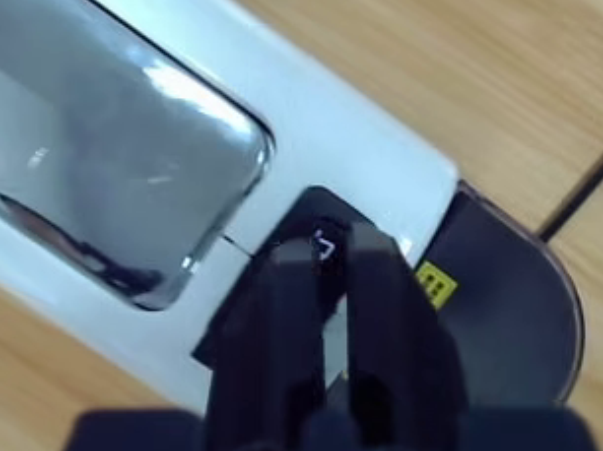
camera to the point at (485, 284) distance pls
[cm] 17.8
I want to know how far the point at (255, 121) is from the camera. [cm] 13.2
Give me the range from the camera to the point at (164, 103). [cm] 13.0
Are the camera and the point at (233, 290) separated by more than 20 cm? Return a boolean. false
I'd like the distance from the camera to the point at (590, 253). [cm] 34.2
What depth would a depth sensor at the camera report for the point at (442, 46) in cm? 34.8
